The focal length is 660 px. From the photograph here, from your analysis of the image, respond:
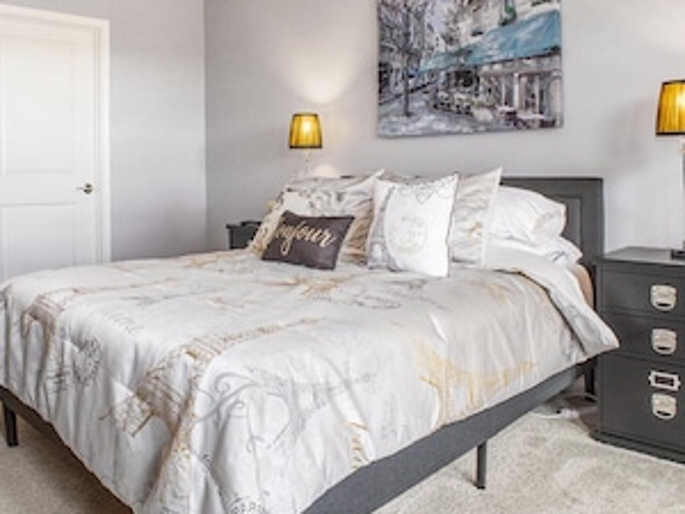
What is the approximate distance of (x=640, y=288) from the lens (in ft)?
8.66

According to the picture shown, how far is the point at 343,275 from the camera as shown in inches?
106

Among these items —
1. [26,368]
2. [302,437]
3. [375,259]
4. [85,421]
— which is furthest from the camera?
[375,259]

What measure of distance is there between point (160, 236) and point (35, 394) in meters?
2.94

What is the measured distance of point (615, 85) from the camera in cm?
306

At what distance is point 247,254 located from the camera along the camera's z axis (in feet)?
10.6

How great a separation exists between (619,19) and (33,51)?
360 cm

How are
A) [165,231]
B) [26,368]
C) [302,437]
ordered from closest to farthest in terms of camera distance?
[302,437]
[26,368]
[165,231]

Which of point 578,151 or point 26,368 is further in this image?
point 578,151

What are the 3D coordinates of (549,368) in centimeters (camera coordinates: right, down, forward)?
(73, 38, 251)

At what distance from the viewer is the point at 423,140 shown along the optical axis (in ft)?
12.4

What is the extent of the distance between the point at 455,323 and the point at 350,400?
54 cm

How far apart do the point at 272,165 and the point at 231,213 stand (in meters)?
0.58

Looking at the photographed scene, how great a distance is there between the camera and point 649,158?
3.01 m

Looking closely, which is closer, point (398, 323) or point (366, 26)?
point (398, 323)

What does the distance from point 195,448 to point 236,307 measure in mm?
632

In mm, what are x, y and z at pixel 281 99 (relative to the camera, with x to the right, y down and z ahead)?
(-434, -1123, 4522)

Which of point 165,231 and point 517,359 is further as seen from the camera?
point 165,231

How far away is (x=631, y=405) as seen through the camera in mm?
2700

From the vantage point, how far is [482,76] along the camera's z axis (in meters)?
3.44

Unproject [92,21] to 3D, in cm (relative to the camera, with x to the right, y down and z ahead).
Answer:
(-179, -168, 440)

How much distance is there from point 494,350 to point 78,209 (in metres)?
3.41

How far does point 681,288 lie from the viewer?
255cm
